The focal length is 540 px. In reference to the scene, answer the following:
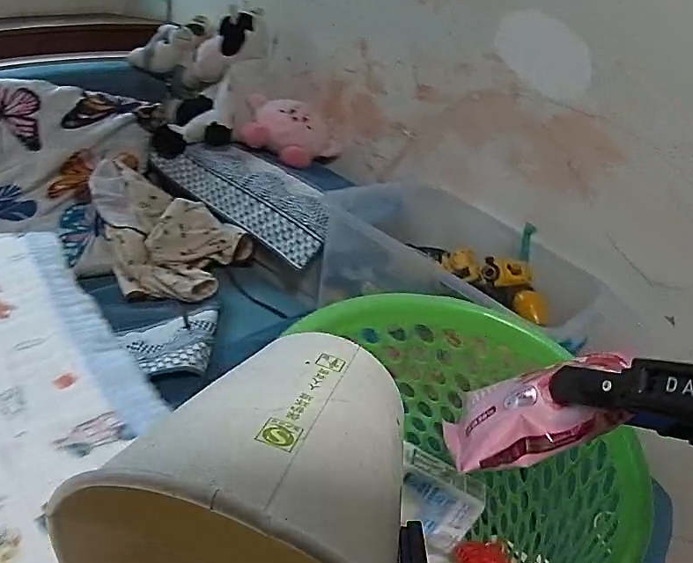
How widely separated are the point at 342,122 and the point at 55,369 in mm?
980

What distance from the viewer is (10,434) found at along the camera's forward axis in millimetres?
264

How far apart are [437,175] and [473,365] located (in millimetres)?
696

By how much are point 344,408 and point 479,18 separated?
1.001 metres

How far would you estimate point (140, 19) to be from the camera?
1.499 meters

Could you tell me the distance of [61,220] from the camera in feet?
3.098

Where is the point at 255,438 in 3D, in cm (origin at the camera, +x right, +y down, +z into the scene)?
(-1.8, 2.9, 10.0)

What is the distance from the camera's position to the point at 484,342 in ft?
1.389

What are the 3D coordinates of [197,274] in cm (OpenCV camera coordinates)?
(-27.2, -1.9, 97.7)

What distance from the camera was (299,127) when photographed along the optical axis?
1.146 m

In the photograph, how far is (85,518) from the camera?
4.13 inches

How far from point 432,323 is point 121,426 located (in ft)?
0.796

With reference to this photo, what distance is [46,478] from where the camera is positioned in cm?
24.6

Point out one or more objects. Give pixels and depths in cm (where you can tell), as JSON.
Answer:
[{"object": "green perforated basket", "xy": [598, 498], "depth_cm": 33.5}, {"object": "beige paper cup", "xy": [246, 471], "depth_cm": 8.9}, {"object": "wrapper", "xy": [519, 423]}]

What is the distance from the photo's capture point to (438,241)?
1.054 metres

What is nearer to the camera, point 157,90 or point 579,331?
point 579,331

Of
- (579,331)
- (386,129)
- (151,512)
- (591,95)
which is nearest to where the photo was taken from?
(151,512)

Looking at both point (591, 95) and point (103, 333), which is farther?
point (591, 95)
